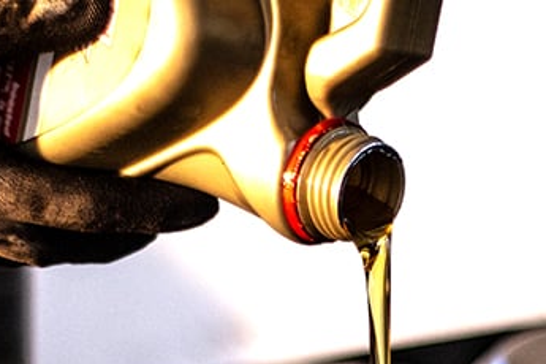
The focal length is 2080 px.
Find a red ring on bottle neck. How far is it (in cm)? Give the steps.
Location: (295, 176)
Endpoints: (291, 231), (320, 121)
Size in the image = √((320 − 291)² + (231 − 121)²) = 114 px
Physical size ≈ 5.4 cm
Depth = focal length × physical size / size in the image = 2080 × 5.4 / 114 = 98.5 cm
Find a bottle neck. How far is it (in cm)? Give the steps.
Location: (342, 184)
Endpoints: (290, 225), (390, 146)
Size in the image = √((390 − 290)² + (225 − 146)²) = 127 px
Physical size ≈ 6.0 cm
Depth = focal length × physical size / size in the image = 2080 × 6.0 / 127 = 98.3 cm
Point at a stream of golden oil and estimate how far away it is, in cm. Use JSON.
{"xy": [380, 345], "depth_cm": 103.6}
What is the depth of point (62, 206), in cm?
109.3
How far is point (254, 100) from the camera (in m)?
1.014
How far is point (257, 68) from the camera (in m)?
1.008
